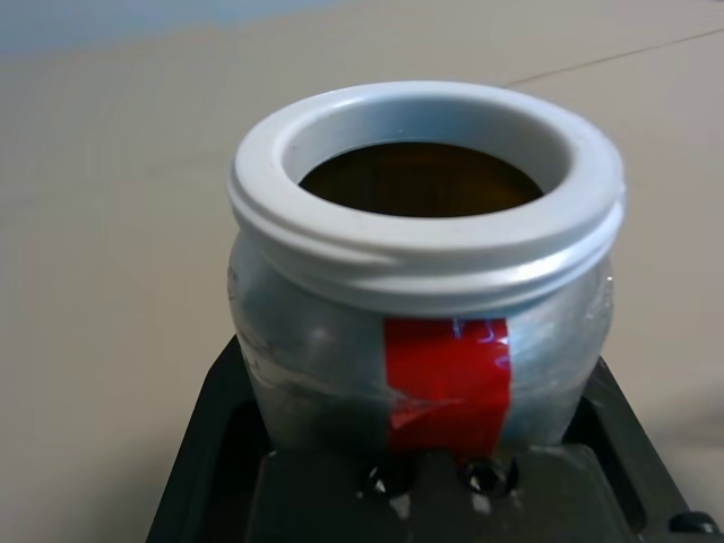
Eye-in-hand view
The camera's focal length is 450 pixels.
- Checking: how far is the surface at column 552, row 457 from my camera right now? In metres, please.
- 0.062 meters.
- Depth reading at the surface at column 304, row 358? In metres, please.
- 0.065 meters or so.
- Is the surface at column 445, row 167 further back in the scene than the surface at column 281, row 346?
- Yes
